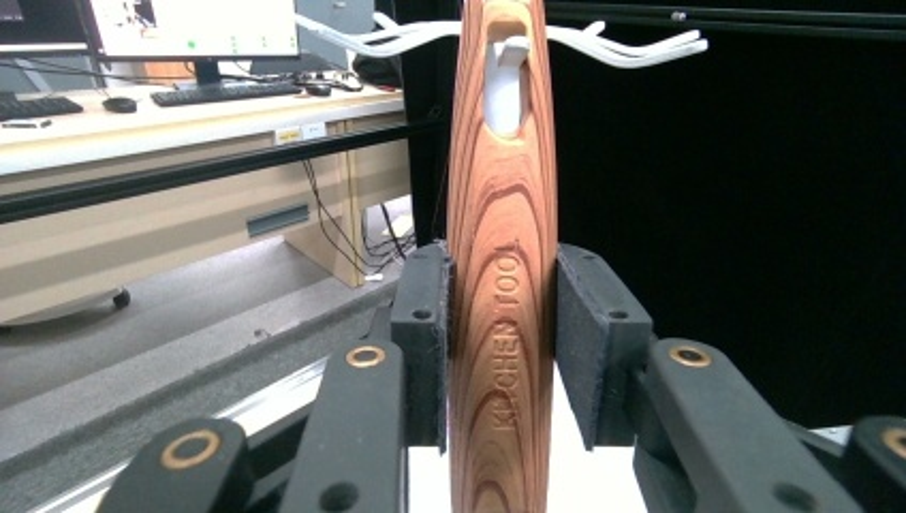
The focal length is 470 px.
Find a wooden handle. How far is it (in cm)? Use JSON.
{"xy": [501, 216], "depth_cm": 9.7}
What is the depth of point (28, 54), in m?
1.280
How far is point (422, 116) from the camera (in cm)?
141.1
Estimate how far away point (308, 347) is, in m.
1.596
